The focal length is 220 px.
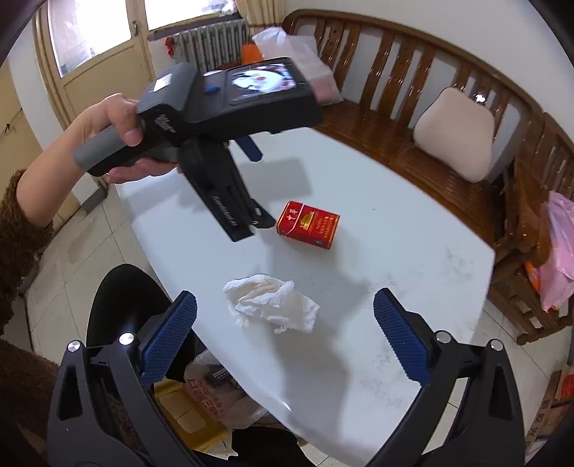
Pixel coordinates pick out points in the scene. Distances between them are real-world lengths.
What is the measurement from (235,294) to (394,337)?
0.719 feet

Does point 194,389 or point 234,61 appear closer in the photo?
point 194,389

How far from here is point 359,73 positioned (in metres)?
1.013

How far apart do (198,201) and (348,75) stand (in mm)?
1247

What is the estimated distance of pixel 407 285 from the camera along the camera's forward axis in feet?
0.963

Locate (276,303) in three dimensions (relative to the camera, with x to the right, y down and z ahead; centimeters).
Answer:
(-1.2, 8.7, 25.5)

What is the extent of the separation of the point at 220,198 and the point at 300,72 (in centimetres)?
11.0

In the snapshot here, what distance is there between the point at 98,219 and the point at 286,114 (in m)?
1.471

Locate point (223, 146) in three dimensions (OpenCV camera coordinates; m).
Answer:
(-0.045, -0.060, 0.144)

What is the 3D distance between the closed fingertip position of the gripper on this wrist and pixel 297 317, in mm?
134

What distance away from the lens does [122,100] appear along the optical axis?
0.108 meters

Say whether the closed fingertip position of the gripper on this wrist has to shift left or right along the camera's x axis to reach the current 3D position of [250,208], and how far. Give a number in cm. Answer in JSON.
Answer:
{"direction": "left", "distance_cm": 3.0}

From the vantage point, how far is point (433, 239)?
338 millimetres

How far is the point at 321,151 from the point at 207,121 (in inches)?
15.34

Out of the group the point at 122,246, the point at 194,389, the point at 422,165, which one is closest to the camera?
the point at 194,389

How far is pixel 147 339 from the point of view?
0.219 ft

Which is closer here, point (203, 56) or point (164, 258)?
point (164, 258)

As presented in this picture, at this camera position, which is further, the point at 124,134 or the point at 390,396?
the point at 390,396

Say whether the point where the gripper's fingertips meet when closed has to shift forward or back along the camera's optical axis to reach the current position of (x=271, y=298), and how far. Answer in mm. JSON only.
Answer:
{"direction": "forward", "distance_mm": 125}

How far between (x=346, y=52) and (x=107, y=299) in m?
1.546

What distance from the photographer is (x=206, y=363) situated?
512 millimetres

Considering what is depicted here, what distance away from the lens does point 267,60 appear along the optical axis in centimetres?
14.6

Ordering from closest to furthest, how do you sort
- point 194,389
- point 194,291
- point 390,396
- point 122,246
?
point 390,396 → point 194,291 → point 194,389 → point 122,246

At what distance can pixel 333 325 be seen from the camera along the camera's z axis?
0.878 ft

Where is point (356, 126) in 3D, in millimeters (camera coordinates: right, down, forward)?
(334, -496, 935)

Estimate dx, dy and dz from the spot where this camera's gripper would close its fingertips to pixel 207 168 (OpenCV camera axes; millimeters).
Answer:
(-51, -76, 1)

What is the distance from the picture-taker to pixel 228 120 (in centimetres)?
11.9
